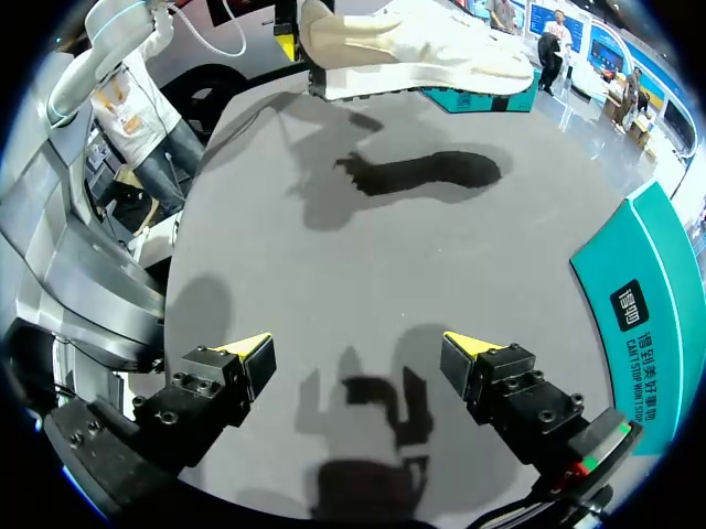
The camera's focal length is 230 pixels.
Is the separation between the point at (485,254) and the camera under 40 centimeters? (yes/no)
yes

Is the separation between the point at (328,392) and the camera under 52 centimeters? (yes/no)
yes

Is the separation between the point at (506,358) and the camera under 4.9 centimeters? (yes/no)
no

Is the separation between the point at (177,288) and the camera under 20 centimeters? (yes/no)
no

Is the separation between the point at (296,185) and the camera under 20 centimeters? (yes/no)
no

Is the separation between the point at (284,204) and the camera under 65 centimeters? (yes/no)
yes

